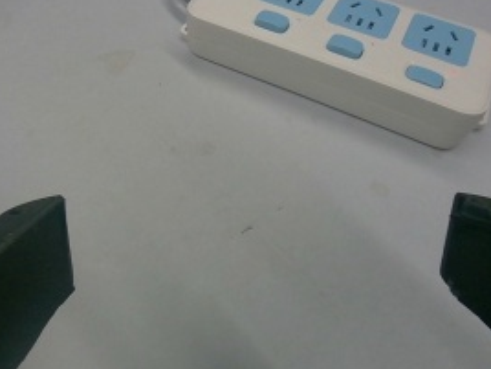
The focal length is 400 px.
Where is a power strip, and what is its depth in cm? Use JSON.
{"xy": [394, 65], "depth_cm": 20.1}
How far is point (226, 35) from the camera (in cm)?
22.0
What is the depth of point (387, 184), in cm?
19.7
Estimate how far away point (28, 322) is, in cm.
7.5
